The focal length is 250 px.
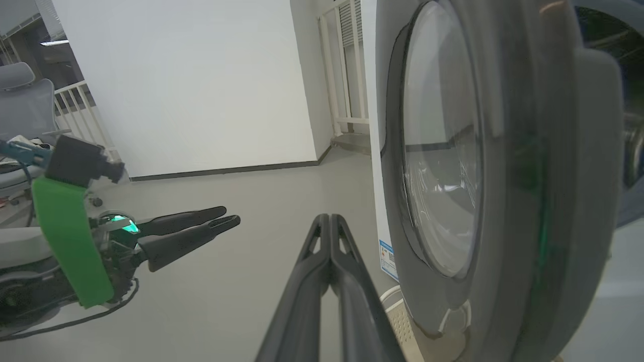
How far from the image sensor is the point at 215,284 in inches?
29.93

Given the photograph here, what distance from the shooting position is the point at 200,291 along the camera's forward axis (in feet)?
2.43

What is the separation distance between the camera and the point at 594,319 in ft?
0.97

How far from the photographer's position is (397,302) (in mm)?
474

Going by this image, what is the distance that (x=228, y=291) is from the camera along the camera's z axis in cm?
72.8

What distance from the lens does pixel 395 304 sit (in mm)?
473

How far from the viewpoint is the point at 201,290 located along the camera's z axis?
0.74 m
